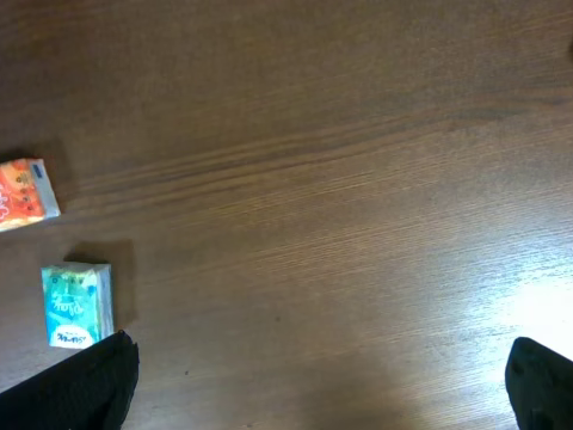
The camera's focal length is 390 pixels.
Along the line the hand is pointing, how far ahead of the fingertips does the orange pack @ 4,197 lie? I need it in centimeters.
23.1 cm
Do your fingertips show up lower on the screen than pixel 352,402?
no
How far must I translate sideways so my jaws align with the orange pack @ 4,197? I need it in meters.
left: 0.273 m
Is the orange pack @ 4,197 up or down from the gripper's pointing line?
down
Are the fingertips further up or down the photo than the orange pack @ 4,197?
down
